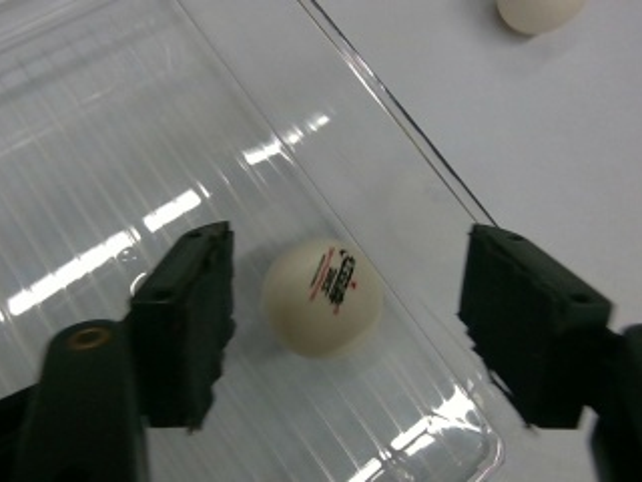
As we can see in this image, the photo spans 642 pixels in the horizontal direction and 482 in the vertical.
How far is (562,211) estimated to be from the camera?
0.196 m

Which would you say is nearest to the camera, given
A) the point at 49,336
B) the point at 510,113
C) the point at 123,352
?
the point at 123,352

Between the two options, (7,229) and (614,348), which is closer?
(614,348)

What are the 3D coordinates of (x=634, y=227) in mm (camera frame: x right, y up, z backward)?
(142, 6, -200)

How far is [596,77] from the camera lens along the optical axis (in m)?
0.218

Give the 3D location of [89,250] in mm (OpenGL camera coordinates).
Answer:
(-87, -3, -160)

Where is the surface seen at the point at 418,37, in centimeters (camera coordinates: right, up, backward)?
(4.6, 9.7, -20.6)

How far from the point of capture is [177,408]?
0.075 m

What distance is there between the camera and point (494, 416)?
16.9cm

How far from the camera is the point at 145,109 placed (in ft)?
0.579

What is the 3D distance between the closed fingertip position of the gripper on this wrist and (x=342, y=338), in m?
0.043

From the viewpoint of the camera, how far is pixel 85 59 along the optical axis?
0.584ft

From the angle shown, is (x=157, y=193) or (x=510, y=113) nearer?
(x=157, y=193)

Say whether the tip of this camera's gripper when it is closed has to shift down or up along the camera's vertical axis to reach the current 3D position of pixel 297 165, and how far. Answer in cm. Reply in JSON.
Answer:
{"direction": "up", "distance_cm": 3.8}

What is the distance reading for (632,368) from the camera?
0.064 metres

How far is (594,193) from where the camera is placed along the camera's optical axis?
20.1cm

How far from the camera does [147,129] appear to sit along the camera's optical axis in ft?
0.573

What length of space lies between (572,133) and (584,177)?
2.2 centimetres

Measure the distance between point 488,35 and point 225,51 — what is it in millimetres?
127

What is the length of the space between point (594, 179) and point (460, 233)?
74 mm

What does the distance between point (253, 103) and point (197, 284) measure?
0.411ft

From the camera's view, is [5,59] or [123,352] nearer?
[123,352]

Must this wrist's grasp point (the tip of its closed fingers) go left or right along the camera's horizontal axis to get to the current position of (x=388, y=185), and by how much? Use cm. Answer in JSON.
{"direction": "right", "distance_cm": 2.1}

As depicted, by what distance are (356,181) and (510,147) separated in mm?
75

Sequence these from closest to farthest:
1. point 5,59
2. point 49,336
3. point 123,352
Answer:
point 123,352, point 49,336, point 5,59

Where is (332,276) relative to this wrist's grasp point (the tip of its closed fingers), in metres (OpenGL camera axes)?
(-0.003, -0.005, -0.034)

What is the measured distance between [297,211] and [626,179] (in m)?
0.156
